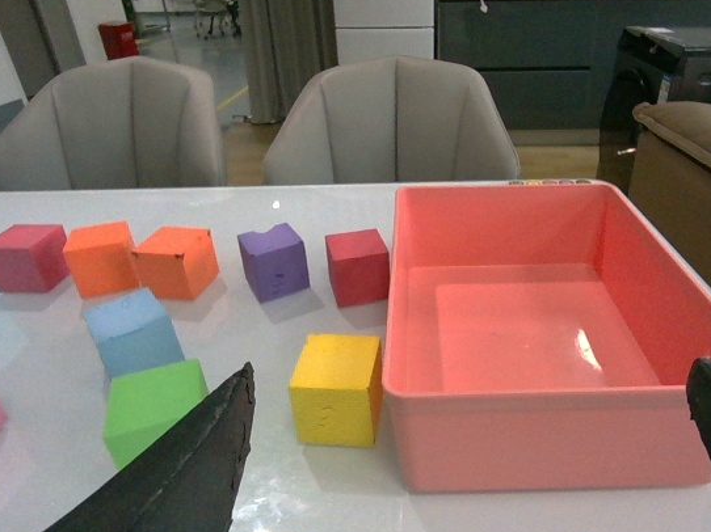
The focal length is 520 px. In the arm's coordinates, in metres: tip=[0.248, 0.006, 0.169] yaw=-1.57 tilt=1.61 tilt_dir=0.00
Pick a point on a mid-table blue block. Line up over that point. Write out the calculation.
Mid-table blue block: at (131, 328)
Where the gripper would land: below the image
Gap right in the image ≈ -0.245 m
Gap up in the image ≈ 0.282 m
Image right, in the arm's axes = (cos(yaw), sin(yaw)) = (cos(-1.57), sin(-1.57)) = (0.001, -1.000)
Image up, in the arm's axes = (-sin(yaw), cos(yaw)) = (1.000, 0.001)
Move = gap right × image right + gap up × image up = -0.245 × (0.001, -1.000) + 0.282 × (1.000, 0.001) = (0.282, 0.245) m
New position = tip + move = (0.248, 0.006) + (0.282, 0.245) = (0.530, 0.251) m
Distance to move = √(0.282² + 0.245²) = 0.374 m
Lined up before moving (within 0.02 m)? 0.374 ≥ 0.02, so no
